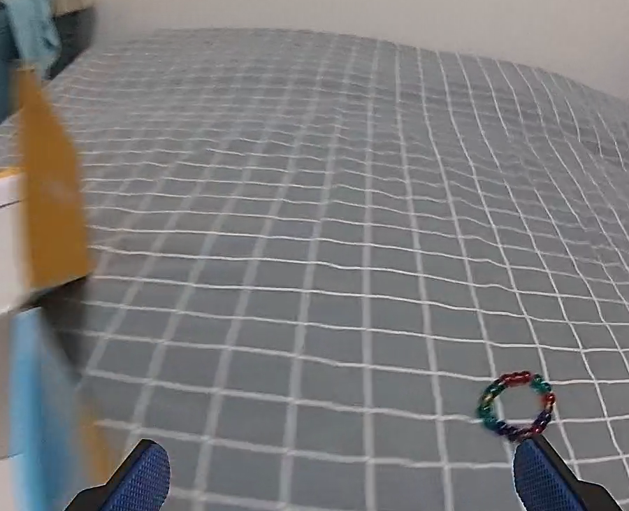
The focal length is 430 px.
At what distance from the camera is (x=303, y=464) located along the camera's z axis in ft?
0.755

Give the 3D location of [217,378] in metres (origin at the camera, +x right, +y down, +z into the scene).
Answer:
(-0.066, 0.081, 0.275)

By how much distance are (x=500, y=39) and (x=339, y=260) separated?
869mm

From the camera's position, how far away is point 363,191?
0.497 metres

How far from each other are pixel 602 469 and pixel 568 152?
2.115 feet

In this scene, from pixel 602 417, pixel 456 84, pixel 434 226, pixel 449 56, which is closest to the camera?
pixel 602 417

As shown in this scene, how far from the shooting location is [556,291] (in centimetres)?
38.5

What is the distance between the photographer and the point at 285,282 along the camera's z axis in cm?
36.1

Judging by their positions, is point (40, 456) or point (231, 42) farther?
point (231, 42)

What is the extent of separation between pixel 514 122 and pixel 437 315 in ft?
1.883

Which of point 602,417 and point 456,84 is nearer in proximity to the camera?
point 602,417

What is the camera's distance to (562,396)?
0.279m

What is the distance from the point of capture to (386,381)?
0.930 feet

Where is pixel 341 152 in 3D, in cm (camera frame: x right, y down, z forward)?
(3.5, -14.3, 57.8)

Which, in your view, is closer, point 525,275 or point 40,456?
point 40,456

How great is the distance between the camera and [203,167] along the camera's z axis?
1.723 ft

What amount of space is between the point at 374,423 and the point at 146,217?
12.57 inches

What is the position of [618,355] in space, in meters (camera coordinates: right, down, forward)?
(0.280, 0.081, 0.316)

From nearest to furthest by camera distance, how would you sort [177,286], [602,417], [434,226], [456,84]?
[602,417]
[177,286]
[434,226]
[456,84]

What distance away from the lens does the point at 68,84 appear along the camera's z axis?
0.767 metres

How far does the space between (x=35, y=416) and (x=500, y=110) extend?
855 millimetres

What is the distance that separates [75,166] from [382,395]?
30.9cm

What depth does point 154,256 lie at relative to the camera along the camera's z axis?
1.261 feet
